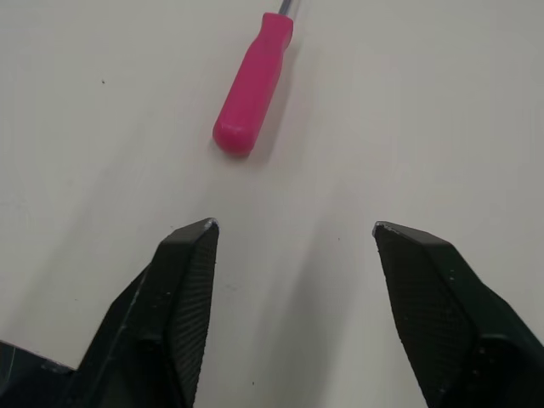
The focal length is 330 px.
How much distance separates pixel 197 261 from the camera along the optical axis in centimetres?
7.5

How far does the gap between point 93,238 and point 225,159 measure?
64 mm

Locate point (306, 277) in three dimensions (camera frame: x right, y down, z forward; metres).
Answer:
(0.014, 0.028, 0.136)

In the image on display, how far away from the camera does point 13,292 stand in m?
0.128

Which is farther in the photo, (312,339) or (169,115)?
(169,115)

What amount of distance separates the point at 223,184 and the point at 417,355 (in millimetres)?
100

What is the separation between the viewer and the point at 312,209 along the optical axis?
5.75 inches

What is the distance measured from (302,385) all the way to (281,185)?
0.080 meters

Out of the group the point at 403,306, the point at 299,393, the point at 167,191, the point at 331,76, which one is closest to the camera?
the point at 403,306

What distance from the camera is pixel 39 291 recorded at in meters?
0.129

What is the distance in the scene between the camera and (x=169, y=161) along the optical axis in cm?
14.9

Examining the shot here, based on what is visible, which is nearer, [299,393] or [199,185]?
[299,393]

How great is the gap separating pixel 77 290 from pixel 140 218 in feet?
0.119

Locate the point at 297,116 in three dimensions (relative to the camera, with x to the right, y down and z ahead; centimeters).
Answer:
(1.2, -4.4, 16.0)

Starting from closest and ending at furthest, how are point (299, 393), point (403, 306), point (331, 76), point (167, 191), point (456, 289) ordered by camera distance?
1. point (456, 289)
2. point (403, 306)
3. point (299, 393)
4. point (167, 191)
5. point (331, 76)

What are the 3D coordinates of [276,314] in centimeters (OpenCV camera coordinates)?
(0.2, 4.2, 13.0)

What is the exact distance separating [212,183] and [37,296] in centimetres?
8.1

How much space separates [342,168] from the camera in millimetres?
154

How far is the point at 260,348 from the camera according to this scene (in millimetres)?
125

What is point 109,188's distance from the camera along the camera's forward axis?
14.4 cm

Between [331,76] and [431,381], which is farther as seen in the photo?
[331,76]

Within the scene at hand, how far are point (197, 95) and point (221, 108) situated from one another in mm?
13

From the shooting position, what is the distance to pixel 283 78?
166 mm
